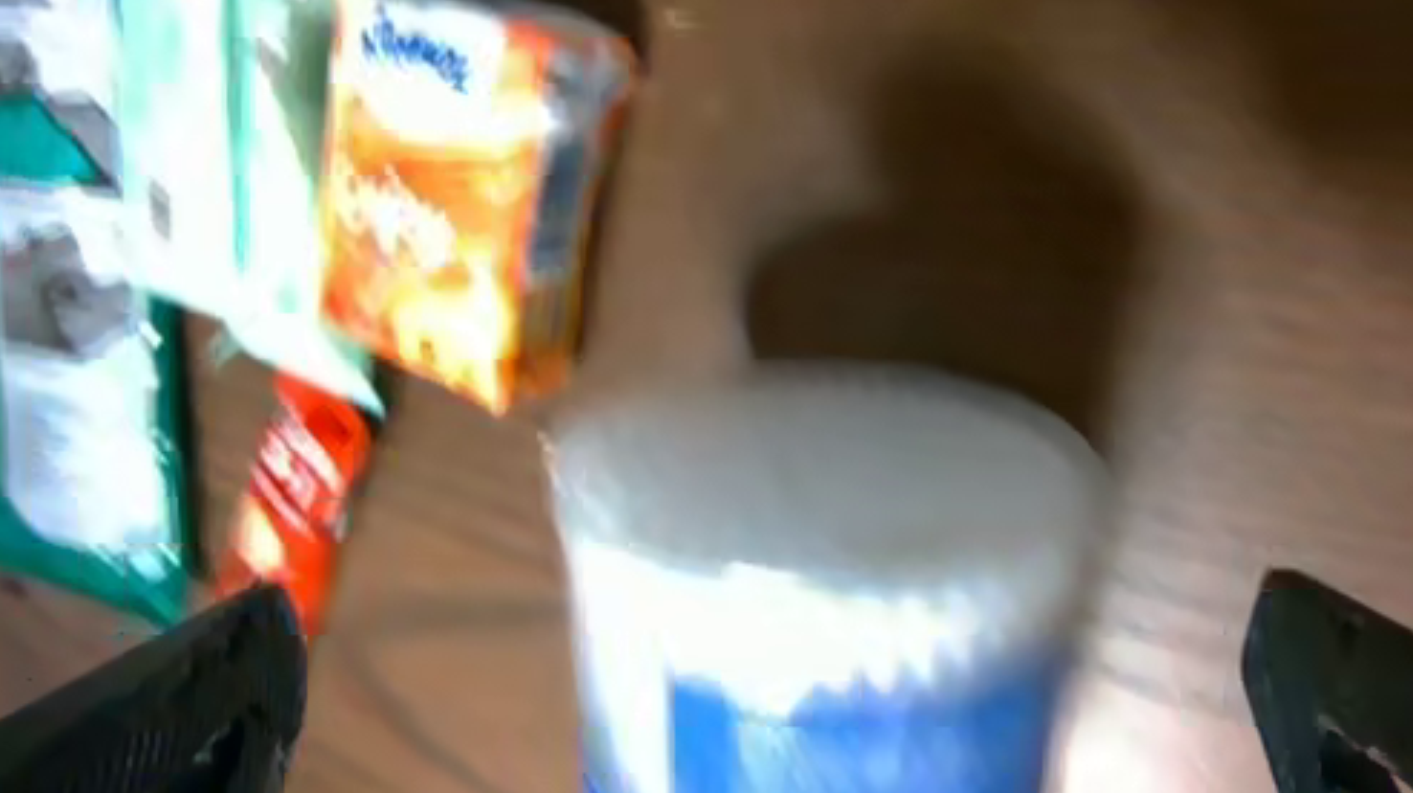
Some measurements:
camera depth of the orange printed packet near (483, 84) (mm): 165
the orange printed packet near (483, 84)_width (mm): 53
